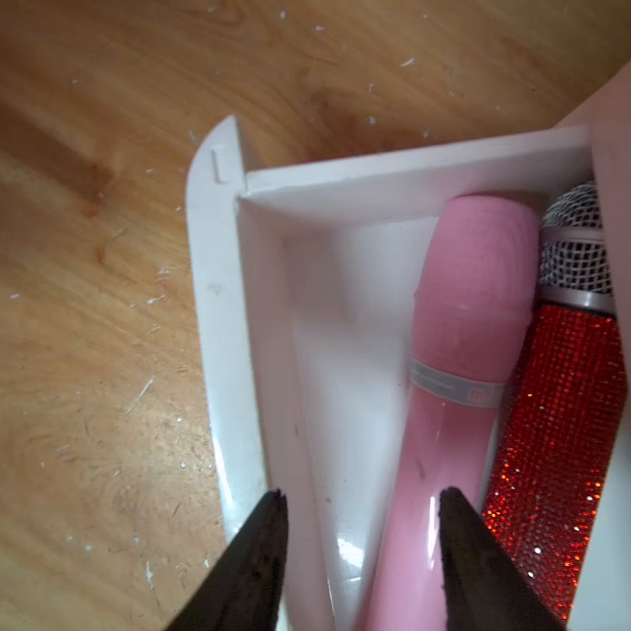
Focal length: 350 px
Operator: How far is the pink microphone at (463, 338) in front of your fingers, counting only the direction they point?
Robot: Roughly 4.9 cm.
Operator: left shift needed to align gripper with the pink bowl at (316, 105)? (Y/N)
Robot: Pink bowl not found.
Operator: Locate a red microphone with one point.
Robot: (562, 426)
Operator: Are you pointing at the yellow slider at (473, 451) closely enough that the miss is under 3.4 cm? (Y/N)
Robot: No yellow slider in view.
